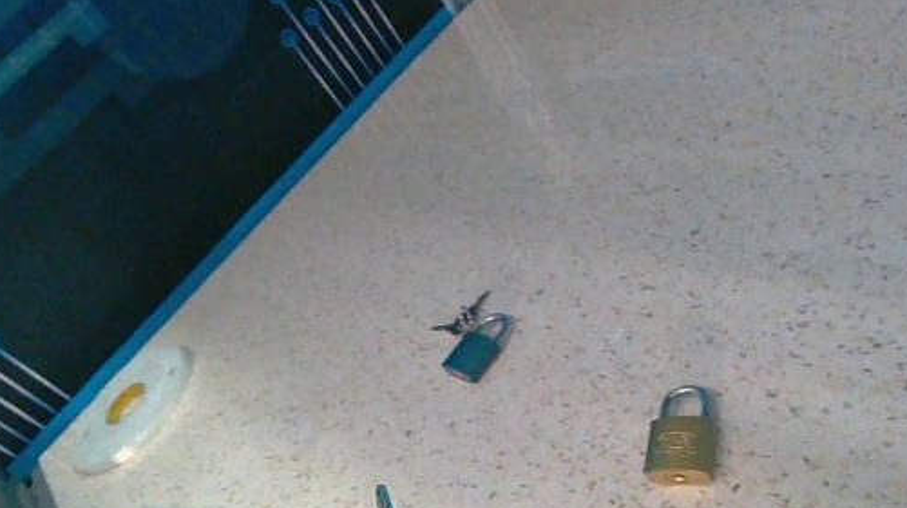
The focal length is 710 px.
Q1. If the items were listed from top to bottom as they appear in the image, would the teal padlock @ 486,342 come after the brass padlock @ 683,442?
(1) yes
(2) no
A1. (2)

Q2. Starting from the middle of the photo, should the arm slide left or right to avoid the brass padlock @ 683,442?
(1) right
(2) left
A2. (2)

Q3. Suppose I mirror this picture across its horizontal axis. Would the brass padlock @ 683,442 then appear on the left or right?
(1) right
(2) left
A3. (1)

